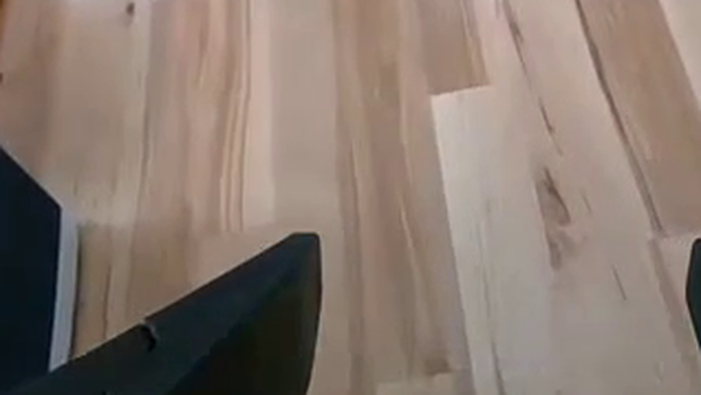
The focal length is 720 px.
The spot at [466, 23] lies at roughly 38.4 cm from the camera.
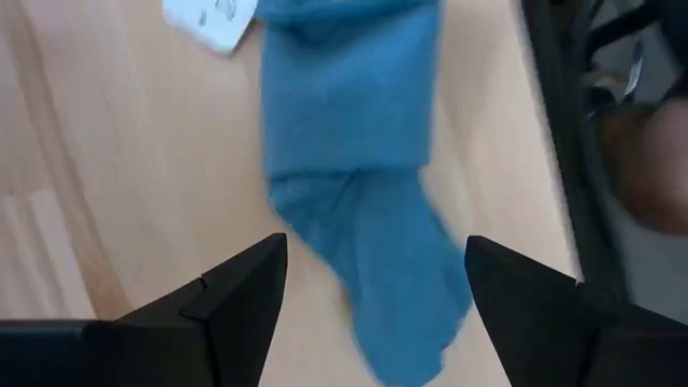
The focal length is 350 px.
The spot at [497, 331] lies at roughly 8.8 cm from the camera.
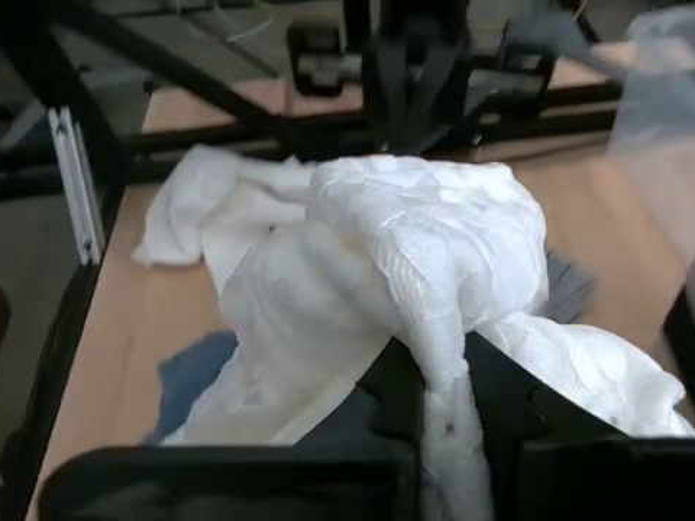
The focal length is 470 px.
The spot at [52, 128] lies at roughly 48.1 cm from the camera.
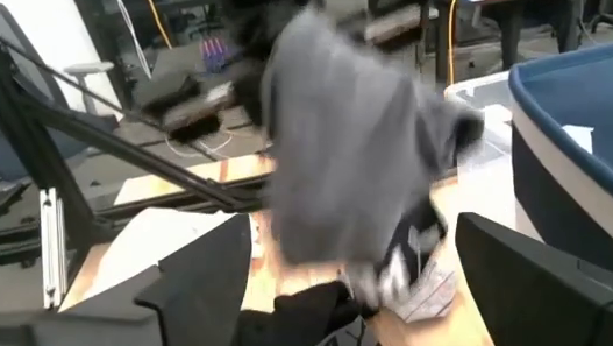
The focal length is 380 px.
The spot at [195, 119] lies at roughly 23.9 cm from the camera.
